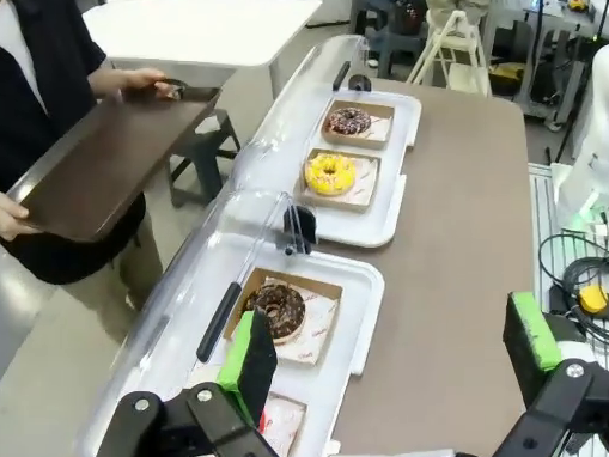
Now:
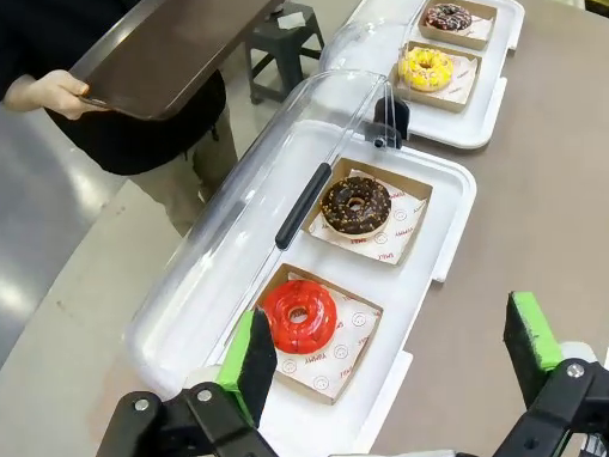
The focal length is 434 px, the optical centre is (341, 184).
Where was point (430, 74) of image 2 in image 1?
[333, 179]
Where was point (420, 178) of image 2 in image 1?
[330, 280]
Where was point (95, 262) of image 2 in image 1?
[32, 372]
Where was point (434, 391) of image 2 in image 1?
out of view
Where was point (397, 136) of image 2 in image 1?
[305, 243]
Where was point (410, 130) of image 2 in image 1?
[319, 235]
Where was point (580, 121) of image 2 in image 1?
[482, 204]
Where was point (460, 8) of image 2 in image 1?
[359, 112]
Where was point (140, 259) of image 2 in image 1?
[76, 368]
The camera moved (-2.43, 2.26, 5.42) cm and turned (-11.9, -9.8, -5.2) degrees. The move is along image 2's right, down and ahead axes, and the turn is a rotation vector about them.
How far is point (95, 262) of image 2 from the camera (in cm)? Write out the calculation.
Match in image 1: (32, 372)
Lens distortion: too large to triangulate
Estimated depth: about 157.7 cm
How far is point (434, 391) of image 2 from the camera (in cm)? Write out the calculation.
Match in image 1: out of view, so can't triangulate
Estimated depth: about 47.1 cm
